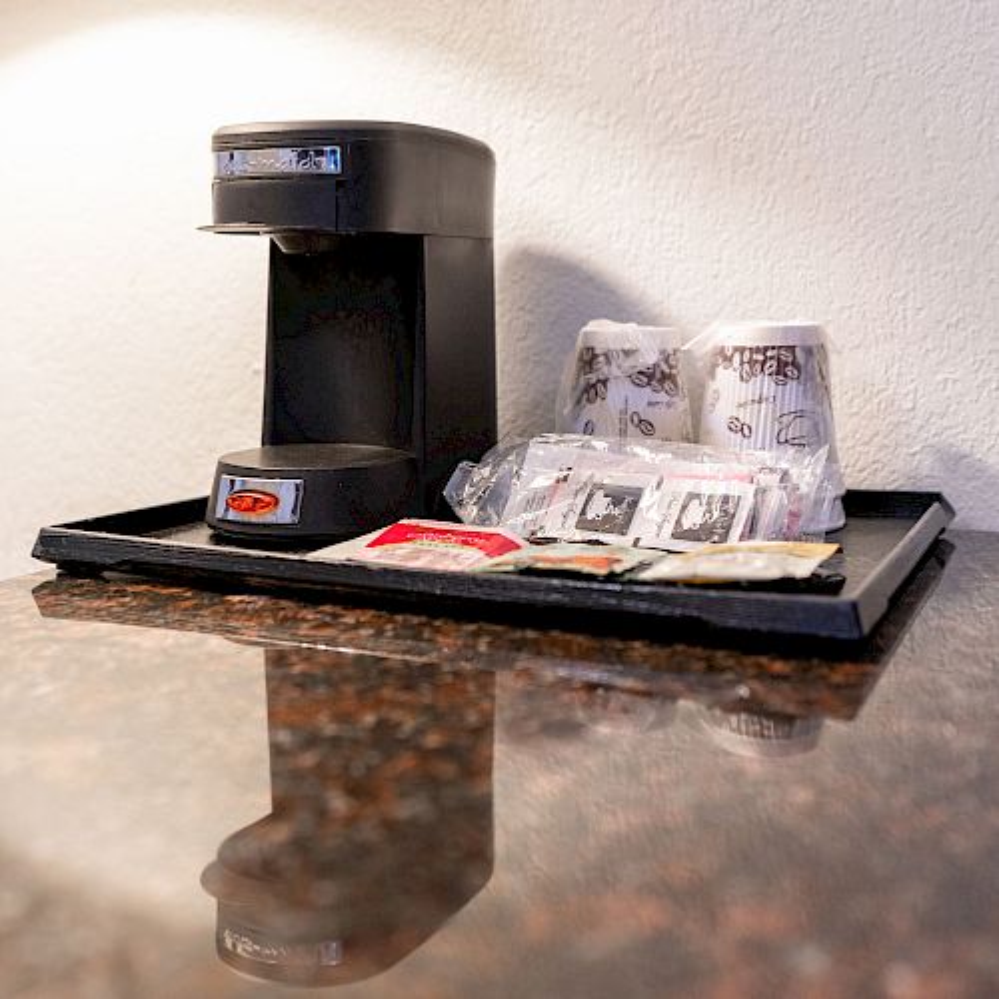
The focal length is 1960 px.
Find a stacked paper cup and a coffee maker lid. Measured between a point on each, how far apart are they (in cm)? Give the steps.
Stacked paper cup: at (770, 394), depth ≈ 102.4 cm
Coffee maker lid: at (336, 134), depth ≈ 97.8 cm
Offset across the image ≈ 25.7 cm
Depth offset = 102.4 − 97.8 = 4.6 cm
Total distance = √(offset across the image² + depth offset²) = √(25.7² + 4.6²) = 26.1 cm
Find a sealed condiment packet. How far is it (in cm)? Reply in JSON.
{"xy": [426, 546], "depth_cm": 93.9}
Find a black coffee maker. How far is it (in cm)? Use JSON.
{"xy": [362, 322], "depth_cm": 107.3}
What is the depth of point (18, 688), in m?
0.807
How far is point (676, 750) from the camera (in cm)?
73.7
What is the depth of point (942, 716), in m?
0.764
